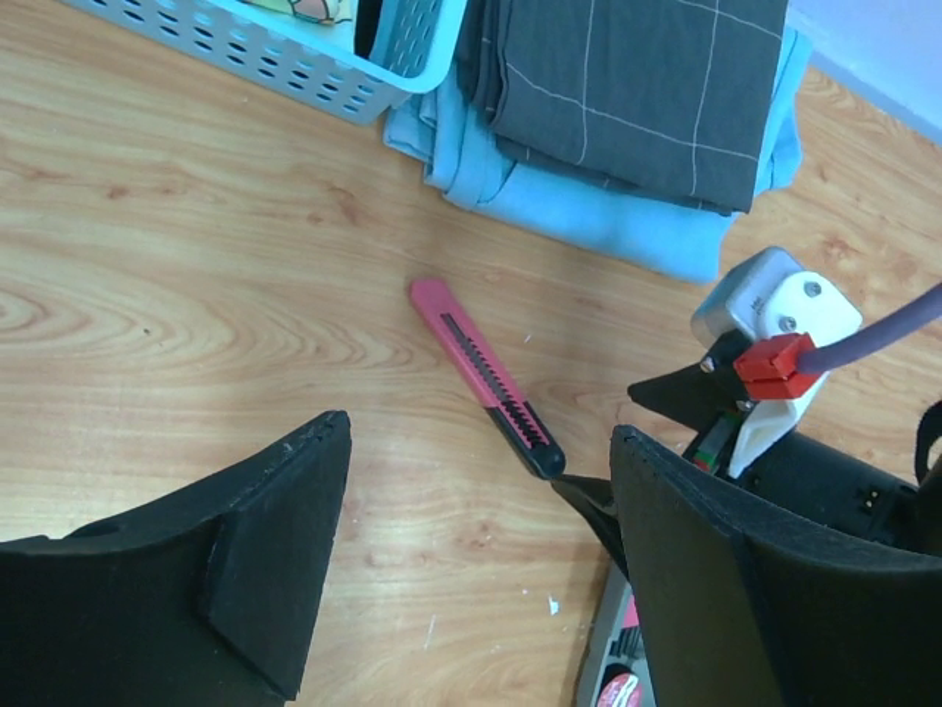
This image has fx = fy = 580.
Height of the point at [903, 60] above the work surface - 4 cm.
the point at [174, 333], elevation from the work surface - 0 cm.
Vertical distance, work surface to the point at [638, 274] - 0 cm.
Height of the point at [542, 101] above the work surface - 6 cm.
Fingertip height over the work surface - 20 cm.
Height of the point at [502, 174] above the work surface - 4 cm.
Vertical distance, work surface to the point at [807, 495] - 19 cm.
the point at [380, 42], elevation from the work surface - 2 cm.
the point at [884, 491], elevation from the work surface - 21 cm.
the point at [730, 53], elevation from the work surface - 6 cm.
